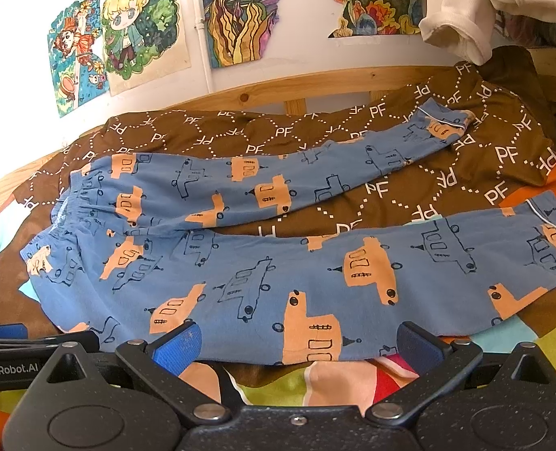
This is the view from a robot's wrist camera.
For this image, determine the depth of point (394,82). 563 mm
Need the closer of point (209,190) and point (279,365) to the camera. Point (279,365)
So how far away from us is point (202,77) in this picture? 680 mm
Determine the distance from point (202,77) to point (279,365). 707 mm
